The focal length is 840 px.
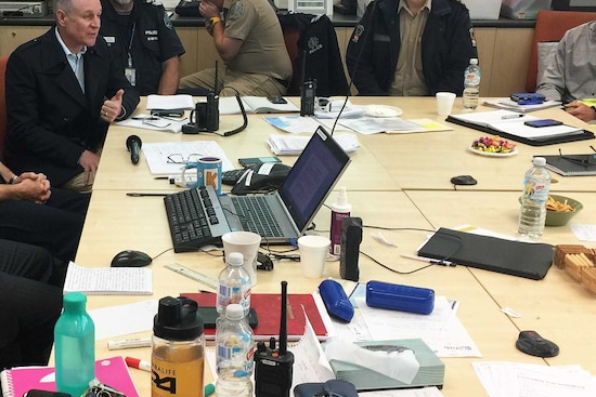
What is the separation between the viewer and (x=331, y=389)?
52.9 inches

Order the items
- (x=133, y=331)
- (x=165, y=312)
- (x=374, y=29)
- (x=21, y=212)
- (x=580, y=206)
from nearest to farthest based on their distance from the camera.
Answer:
(x=165, y=312)
(x=133, y=331)
(x=580, y=206)
(x=21, y=212)
(x=374, y=29)

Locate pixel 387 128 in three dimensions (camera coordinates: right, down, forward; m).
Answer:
(0.35, -0.28, 3.33)

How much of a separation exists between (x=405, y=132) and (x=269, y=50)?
143cm

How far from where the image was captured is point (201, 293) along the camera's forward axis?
1.73 metres

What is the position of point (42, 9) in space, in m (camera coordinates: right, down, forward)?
(-1.52, -1.13, 4.91)

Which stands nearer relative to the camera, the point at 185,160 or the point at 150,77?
the point at 185,160

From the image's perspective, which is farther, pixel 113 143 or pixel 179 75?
pixel 179 75

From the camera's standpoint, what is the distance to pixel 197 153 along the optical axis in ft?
9.35

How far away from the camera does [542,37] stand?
192 inches

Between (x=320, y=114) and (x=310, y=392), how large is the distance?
2.27 meters

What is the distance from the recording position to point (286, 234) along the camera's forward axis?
2.08 meters

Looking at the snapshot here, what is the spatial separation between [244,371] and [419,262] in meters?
0.79

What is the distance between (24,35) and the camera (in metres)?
4.86

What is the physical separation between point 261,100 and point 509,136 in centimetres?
109

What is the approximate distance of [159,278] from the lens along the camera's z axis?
1819mm

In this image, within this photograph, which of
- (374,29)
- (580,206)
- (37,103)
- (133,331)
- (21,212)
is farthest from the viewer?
(374,29)

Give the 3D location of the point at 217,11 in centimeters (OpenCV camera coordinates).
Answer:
(-44, -102, 453)

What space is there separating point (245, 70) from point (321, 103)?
39.8 inches

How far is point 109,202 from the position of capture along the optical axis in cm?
233

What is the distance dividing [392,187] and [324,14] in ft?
8.56

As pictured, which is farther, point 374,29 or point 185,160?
point 374,29

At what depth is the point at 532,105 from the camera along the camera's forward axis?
3.75 meters
